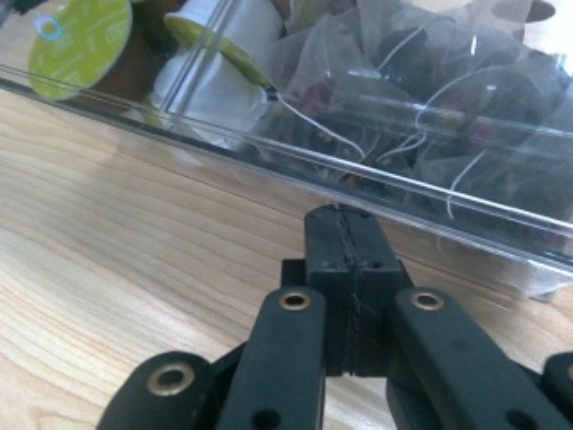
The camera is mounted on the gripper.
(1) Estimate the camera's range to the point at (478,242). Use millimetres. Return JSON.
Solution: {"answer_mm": 88}
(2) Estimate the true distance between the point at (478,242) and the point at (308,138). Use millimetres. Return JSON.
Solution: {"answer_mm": 60}
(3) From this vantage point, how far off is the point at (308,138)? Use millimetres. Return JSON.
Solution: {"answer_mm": 124}
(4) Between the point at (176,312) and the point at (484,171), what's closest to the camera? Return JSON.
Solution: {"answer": "point at (484,171)"}
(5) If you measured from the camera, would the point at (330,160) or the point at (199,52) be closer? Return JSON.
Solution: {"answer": "point at (330,160)"}
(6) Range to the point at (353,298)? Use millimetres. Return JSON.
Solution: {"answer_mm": 81}
